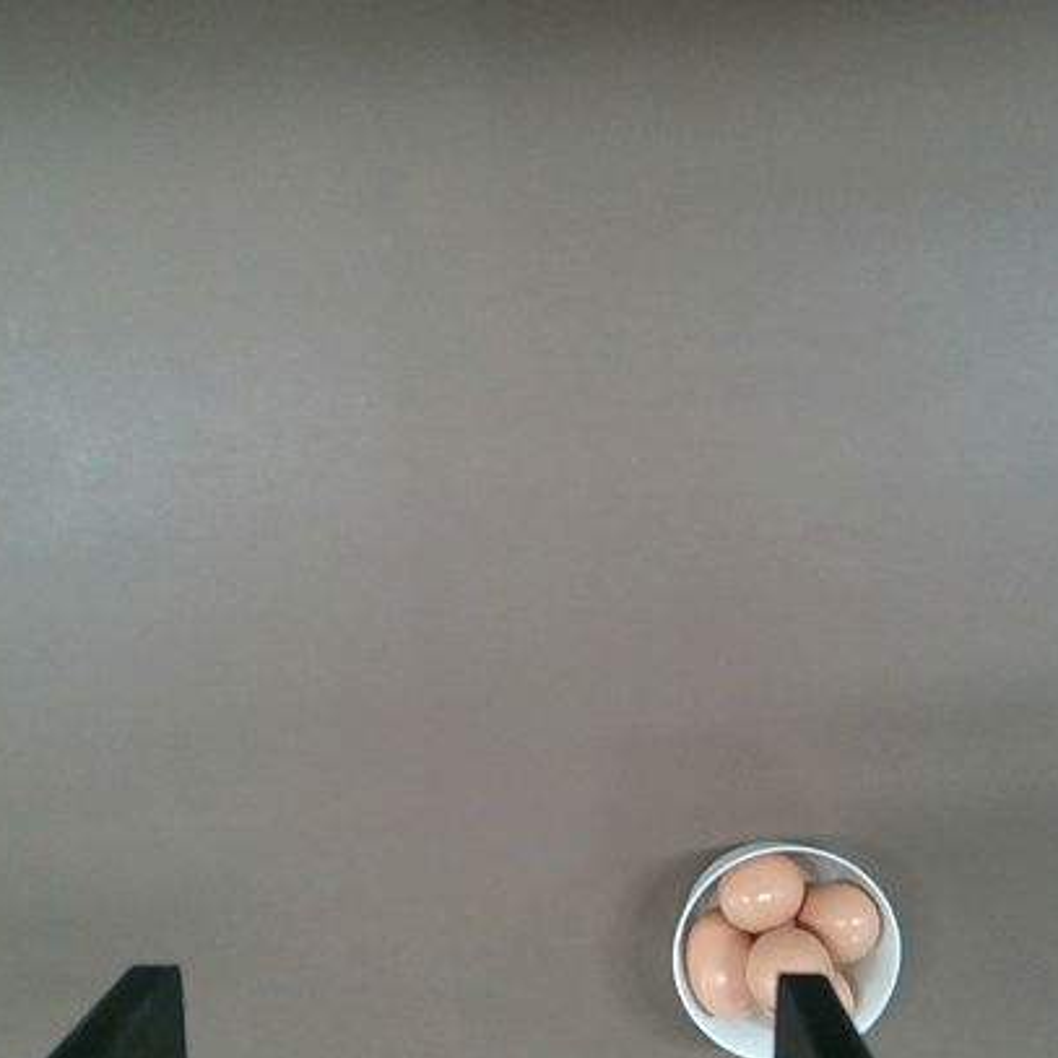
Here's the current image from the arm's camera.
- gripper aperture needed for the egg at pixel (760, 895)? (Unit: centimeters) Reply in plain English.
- The egg at pixel (760, 895) measures 4.6 cm across.
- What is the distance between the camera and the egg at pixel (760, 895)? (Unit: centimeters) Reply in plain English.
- The camera is separated from the egg at pixel (760, 895) by 51.1 cm.
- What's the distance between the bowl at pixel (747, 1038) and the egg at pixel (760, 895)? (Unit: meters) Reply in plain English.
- In the real scene, the bowl at pixel (747, 1038) and the egg at pixel (760, 895) are separated by 0.080 m, point to point.
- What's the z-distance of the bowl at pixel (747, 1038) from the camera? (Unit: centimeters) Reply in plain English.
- The estimated depth of the bowl at pixel (747, 1038) from the camera is 52.5 cm.
